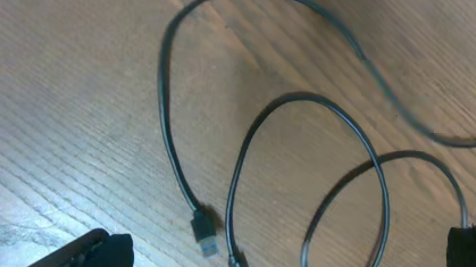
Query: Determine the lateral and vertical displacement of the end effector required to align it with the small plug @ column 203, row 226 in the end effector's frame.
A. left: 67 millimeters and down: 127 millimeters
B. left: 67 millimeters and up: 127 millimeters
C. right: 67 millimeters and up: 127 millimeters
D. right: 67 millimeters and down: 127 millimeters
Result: A. left: 67 millimeters and down: 127 millimeters
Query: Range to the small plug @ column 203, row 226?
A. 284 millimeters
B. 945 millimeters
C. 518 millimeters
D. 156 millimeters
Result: A. 284 millimeters
